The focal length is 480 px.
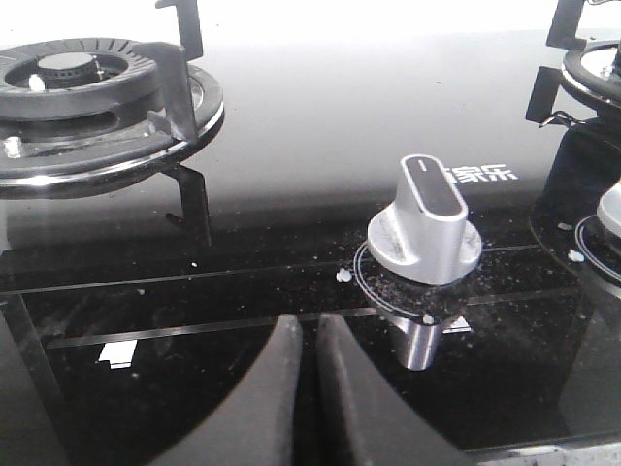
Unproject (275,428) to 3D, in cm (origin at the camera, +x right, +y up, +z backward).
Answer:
(-0.5, -2.8, -6.3)

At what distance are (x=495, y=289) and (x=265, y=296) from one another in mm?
87

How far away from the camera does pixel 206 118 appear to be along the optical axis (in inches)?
11.60

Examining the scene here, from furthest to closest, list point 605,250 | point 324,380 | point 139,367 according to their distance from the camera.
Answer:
point 605,250 → point 139,367 → point 324,380

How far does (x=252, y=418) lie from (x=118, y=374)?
105 millimetres

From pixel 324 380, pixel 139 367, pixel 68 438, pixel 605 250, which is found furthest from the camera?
pixel 605 250

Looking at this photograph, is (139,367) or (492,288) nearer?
(139,367)

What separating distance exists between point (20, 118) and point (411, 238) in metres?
0.22

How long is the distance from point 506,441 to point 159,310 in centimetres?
12.2

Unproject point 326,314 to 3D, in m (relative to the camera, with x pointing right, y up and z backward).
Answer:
(0.006, -0.036, -0.171)

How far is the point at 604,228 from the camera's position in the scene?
212mm

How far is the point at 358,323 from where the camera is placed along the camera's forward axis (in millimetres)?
168

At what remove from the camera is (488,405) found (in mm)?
142

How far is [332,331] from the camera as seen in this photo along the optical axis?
94mm

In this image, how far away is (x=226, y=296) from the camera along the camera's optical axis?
18.3cm

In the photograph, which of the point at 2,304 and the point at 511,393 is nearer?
the point at 511,393

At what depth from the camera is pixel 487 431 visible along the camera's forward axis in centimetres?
13.5

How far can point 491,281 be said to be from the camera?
18.6 cm

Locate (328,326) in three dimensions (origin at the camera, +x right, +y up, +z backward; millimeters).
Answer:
(4, -23, -97)

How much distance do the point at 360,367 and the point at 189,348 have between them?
9.8cm

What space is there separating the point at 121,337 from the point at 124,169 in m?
0.11

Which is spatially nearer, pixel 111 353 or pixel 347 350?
pixel 347 350

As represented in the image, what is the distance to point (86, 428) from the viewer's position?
0.451ft
